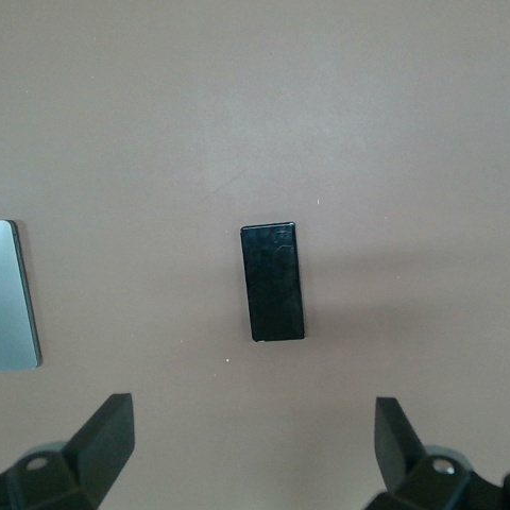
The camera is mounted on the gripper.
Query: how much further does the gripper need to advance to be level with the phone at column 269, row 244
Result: 38.2 centimetres.
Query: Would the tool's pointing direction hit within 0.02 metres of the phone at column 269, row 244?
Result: No.
